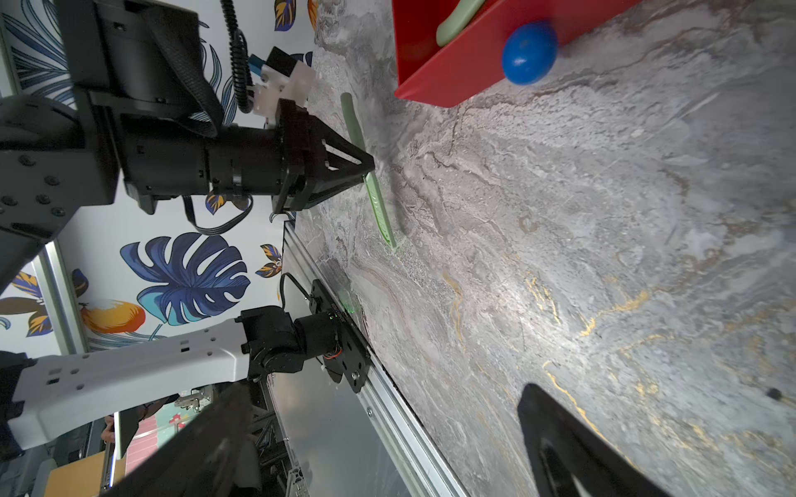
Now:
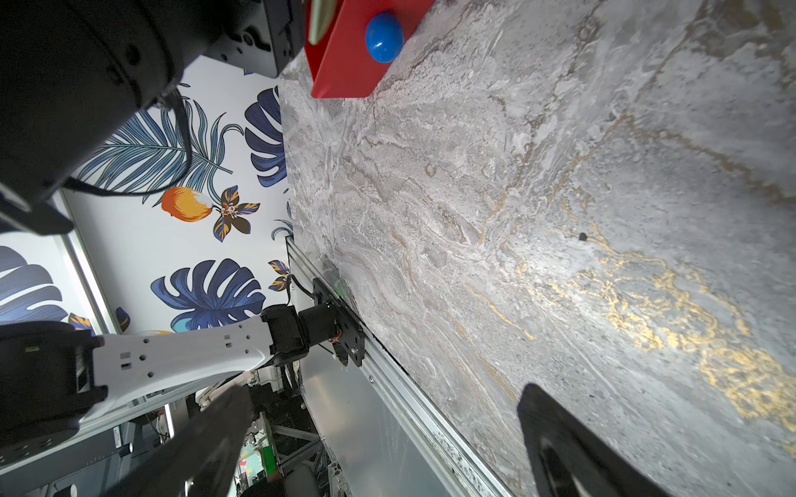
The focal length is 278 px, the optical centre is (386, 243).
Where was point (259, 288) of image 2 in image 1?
[245, 272]
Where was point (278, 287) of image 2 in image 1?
[266, 273]
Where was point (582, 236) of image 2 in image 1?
[774, 393]
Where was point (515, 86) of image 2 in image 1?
[717, 172]
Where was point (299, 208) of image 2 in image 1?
hidden
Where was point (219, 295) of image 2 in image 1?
[199, 272]
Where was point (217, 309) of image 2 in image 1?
[194, 287]
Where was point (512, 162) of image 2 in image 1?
[674, 262]
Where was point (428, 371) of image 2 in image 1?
[454, 435]
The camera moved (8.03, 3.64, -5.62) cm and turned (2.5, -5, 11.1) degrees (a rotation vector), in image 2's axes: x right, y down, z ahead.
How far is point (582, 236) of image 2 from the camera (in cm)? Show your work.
Match in image 1: (774, 393)
Lens distortion: small, but non-square pixels can throw off triangulation
Depth by eye ≈ 16.5 cm
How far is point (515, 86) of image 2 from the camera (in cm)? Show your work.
Match in image 1: (717, 172)
Lens distortion: small, but non-square pixels can throw off triangulation
Depth by eye ≈ 18.0 cm
